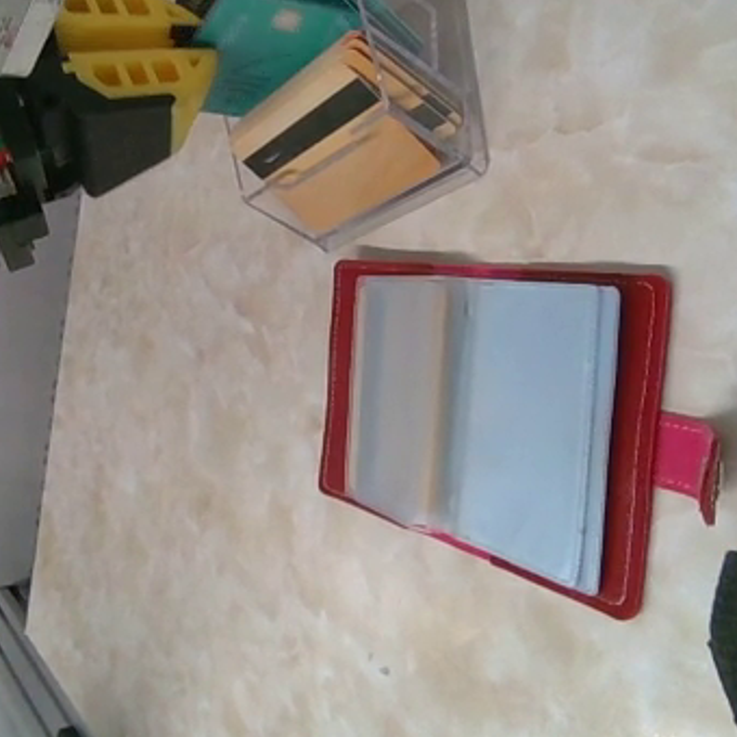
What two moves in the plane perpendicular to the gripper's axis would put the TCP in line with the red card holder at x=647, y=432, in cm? In the gripper's frame, pointing the fingers straight at the red card holder at x=647, y=432 calls for a shift of 10.4 cm right and 8.0 cm down.
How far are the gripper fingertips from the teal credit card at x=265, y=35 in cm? The fingertips are 27.0 cm from the teal credit card at x=265, y=35.
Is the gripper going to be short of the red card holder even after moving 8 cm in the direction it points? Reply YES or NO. YES
